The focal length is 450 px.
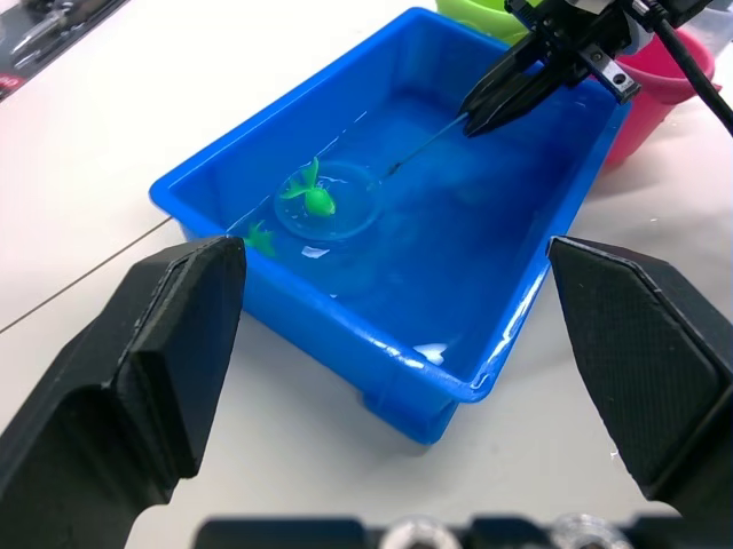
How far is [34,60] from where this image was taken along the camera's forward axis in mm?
420

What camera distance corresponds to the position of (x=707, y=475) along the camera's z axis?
0.059 m

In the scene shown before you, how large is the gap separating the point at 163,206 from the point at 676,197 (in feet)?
1.310

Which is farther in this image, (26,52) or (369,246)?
(26,52)

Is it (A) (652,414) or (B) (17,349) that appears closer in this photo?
(A) (652,414)

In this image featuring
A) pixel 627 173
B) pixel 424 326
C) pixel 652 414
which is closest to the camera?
pixel 652 414

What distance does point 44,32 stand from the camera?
431mm

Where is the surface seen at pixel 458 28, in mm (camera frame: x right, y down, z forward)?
(71, -194, 348)

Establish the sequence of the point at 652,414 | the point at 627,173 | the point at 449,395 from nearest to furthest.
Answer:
the point at 652,414
the point at 449,395
the point at 627,173

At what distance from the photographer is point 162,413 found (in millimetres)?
62

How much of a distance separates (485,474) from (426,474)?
0.101 feet

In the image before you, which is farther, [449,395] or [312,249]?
[312,249]

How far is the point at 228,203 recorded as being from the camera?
280 millimetres

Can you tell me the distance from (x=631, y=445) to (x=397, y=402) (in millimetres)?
170

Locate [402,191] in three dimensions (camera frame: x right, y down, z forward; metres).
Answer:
(0.025, -0.061, 0.329)

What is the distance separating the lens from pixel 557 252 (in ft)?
0.312

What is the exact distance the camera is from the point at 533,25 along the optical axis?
10.73 inches

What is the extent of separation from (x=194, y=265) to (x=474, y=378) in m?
0.154

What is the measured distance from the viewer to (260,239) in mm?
293

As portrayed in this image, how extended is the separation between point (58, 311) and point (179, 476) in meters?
0.264

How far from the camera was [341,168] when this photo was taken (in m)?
0.329

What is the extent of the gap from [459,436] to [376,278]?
10.6 cm

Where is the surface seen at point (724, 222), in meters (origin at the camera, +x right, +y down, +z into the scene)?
(0.296, -0.043, 0.367)
